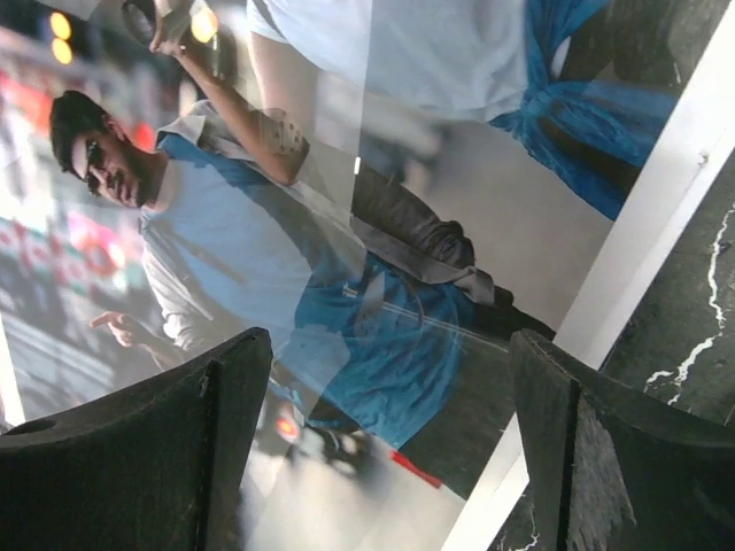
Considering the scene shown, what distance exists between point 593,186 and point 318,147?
84 millimetres

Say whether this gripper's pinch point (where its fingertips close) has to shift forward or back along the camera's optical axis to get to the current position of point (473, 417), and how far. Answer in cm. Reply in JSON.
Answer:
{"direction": "forward", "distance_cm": 3.0}

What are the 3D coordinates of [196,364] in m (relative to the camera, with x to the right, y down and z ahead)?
(-0.038, 0.020, 0.115)

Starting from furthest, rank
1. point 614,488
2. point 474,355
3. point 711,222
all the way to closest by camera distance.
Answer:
point 474,355, point 711,222, point 614,488

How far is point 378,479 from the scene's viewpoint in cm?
21.5

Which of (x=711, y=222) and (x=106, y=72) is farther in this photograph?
(x=106, y=72)

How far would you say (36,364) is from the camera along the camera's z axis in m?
0.302

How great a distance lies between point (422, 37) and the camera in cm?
13.3

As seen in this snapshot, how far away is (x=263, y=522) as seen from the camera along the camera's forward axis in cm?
26.9

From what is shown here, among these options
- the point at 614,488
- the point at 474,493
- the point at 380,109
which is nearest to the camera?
the point at 614,488

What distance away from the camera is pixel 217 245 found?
19.9 cm

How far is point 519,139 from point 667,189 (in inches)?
1.59

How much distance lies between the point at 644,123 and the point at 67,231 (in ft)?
0.776

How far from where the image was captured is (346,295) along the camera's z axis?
0.181 meters

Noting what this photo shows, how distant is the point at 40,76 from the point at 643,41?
0.212 meters

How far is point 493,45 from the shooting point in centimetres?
12.6

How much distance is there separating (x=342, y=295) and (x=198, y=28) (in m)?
0.098

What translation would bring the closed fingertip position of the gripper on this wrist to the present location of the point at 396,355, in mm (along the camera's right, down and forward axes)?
(5, 10, 33)

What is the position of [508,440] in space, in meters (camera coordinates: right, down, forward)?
(0.051, 0.060, 0.176)

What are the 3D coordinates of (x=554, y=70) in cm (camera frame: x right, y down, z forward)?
(4.7, -5.2, 12.2)

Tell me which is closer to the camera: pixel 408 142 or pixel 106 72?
pixel 408 142

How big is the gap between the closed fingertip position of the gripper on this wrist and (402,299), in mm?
25

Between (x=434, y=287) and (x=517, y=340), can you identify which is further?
(x=434, y=287)

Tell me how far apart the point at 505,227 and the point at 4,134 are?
218mm

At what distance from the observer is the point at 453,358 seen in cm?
17.2

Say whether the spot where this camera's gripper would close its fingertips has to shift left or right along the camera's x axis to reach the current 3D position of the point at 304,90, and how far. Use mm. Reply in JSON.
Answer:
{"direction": "left", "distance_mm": 25}

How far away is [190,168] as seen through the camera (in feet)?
0.619
